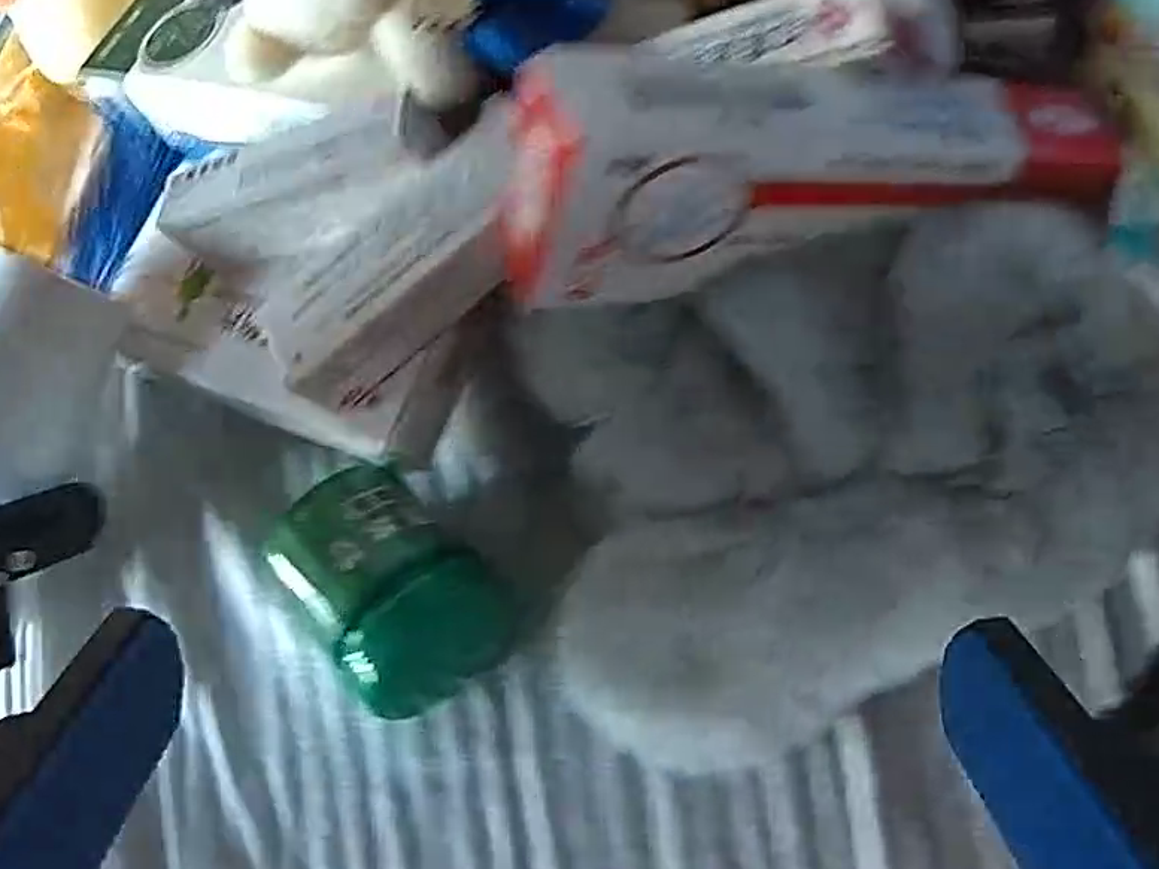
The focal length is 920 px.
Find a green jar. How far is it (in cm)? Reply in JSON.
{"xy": [391, 588], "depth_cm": 17.0}
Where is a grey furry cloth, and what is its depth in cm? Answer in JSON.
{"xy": [853, 483], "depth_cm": 15.2}
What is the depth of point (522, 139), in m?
0.148
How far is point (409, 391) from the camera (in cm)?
18.6
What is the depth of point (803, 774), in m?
0.169
